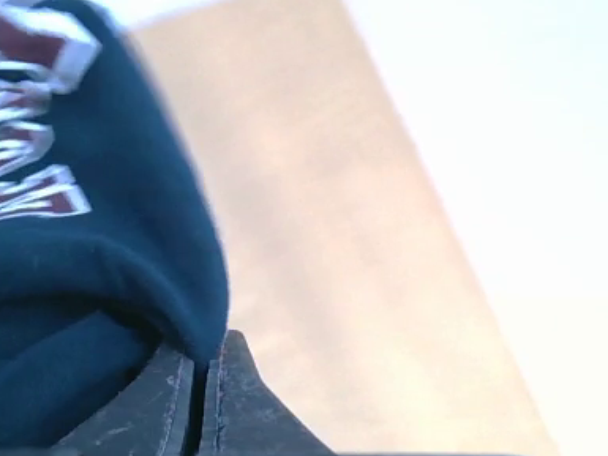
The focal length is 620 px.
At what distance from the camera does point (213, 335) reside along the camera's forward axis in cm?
12.8

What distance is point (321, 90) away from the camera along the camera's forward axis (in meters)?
0.563

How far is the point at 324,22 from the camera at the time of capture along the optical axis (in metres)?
0.585

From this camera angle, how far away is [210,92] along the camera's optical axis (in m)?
0.483

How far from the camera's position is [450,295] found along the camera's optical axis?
62.3 cm

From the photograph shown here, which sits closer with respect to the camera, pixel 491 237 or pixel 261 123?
pixel 261 123

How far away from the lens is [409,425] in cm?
55.0

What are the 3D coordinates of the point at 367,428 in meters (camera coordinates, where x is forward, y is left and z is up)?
(0.516, -0.052, -0.168)

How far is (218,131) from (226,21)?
0.097 metres

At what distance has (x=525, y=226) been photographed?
66.5cm

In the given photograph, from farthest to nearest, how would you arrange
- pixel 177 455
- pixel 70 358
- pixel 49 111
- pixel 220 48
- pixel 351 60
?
pixel 351 60, pixel 220 48, pixel 49 111, pixel 70 358, pixel 177 455

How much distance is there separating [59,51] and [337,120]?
40.5 cm

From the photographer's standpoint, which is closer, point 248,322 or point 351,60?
point 248,322

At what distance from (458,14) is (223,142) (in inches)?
11.01

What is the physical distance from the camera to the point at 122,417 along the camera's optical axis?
0.086 meters

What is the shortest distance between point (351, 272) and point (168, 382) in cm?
44.4

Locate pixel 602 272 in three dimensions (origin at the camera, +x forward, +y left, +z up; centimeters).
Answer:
(63.5, -28.9, -4.4)

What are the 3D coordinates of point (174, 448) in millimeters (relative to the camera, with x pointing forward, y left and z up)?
(75, 16, -28)

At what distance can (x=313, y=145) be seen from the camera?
1.782 feet

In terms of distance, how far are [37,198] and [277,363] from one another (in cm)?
33.2

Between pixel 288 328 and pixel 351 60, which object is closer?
pixel 288 328

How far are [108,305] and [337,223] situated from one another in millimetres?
406

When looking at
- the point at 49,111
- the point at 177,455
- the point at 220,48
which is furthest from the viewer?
the point at 220,48
